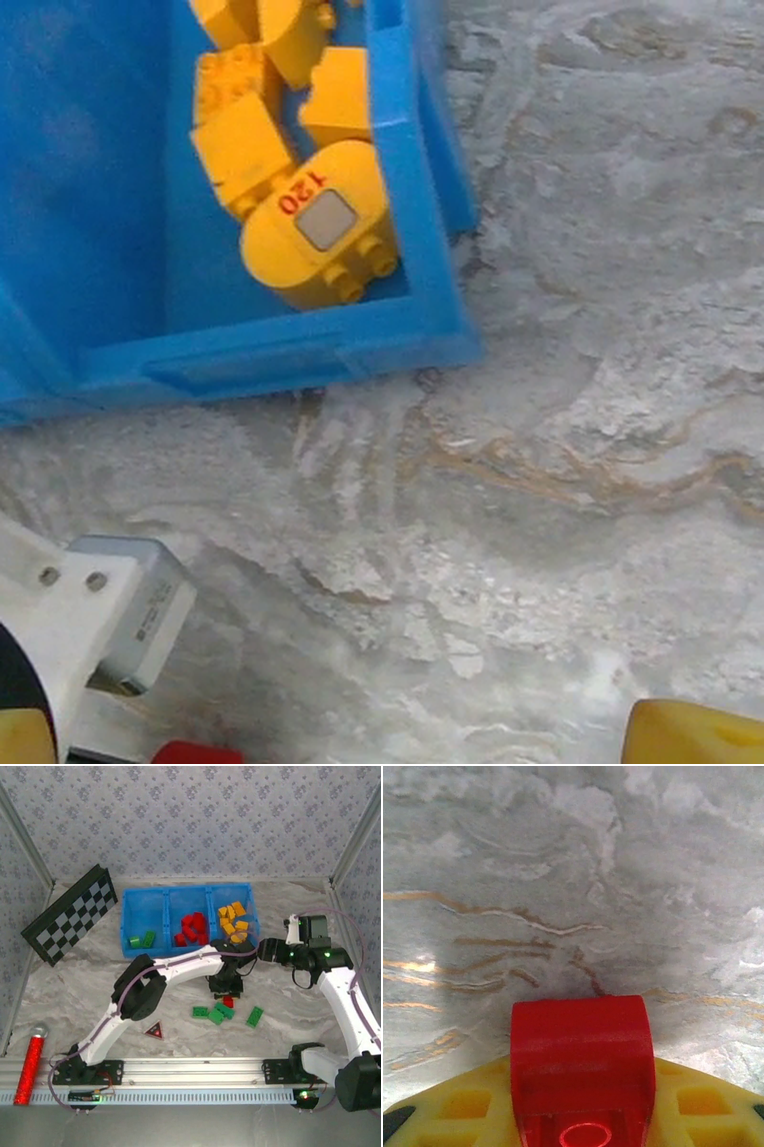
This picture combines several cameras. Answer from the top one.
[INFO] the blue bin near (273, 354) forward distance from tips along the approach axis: 17 cm
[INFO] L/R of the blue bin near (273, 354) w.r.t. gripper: left
